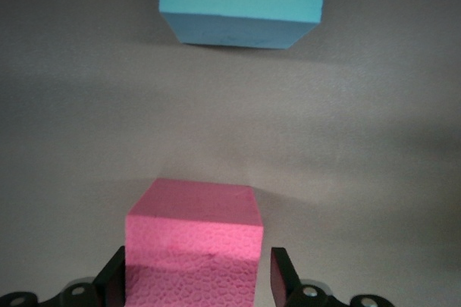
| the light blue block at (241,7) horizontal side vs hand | right |
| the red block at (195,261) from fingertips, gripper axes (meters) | 0.001 left; 0.020 up; 0.035 back |
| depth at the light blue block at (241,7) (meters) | 0.108 |
